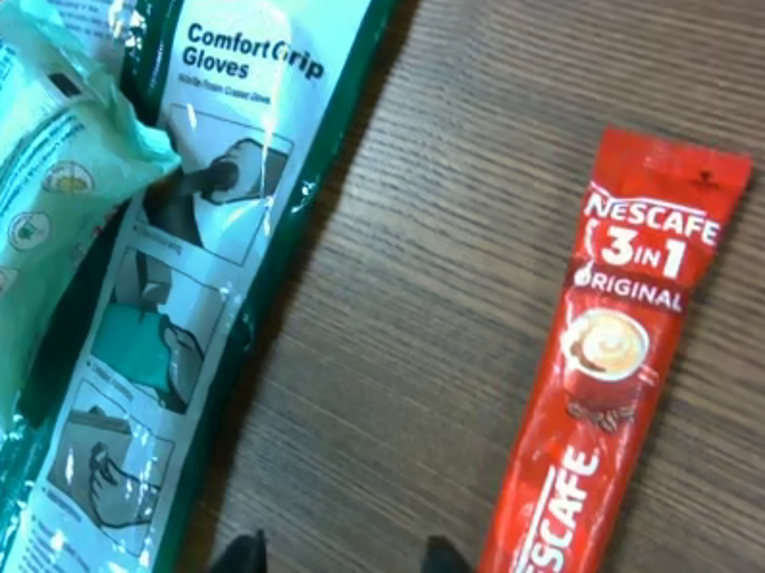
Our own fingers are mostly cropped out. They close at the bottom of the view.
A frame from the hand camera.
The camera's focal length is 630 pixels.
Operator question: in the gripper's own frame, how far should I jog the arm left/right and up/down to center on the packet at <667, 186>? Right 3.0 inches, up 1.7 inches.
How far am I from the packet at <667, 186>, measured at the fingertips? 4.6 inches.
